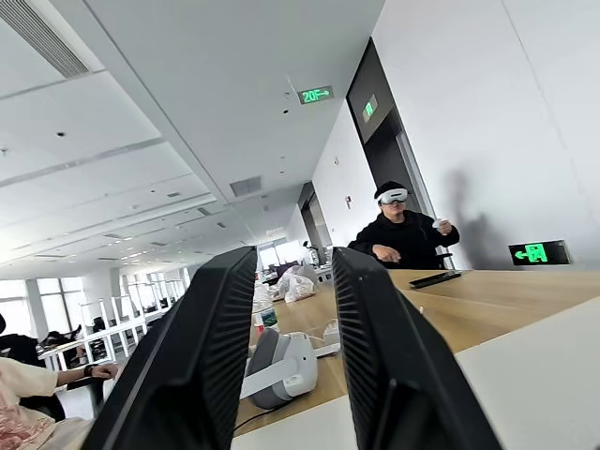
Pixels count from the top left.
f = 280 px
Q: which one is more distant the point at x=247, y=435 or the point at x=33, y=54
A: the point at x=33, y=54
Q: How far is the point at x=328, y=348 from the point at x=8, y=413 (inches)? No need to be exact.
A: 41 inches
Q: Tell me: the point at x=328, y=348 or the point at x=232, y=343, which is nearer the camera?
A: the point at x=232, y=343
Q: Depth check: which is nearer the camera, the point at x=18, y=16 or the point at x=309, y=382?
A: the point at x=309, y=382
